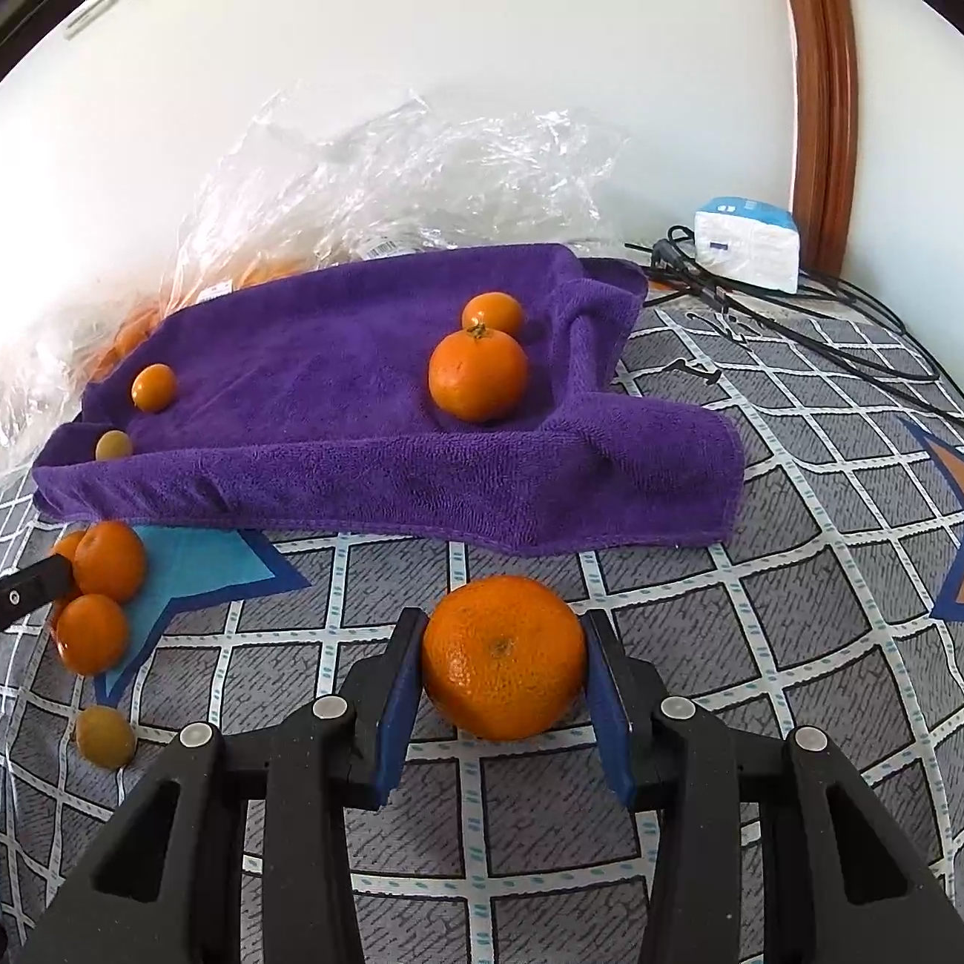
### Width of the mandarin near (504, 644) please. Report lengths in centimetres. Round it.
4 centimetres

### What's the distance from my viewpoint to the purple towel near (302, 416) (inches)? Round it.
8 inches

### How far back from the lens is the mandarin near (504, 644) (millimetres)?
96 millimetres

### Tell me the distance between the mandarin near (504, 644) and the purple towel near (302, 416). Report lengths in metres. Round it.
0.17 metres

